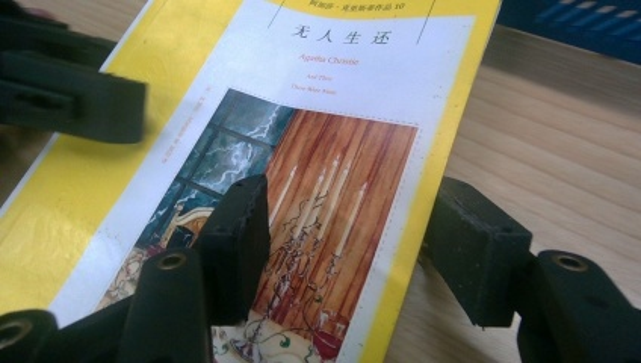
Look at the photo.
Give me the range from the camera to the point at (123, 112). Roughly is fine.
11 cm
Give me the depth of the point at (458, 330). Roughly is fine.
10 cm
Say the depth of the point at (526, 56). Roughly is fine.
14 cm
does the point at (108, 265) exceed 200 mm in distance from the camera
nope
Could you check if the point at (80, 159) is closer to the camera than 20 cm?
yep
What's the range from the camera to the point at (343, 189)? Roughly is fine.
9 cm
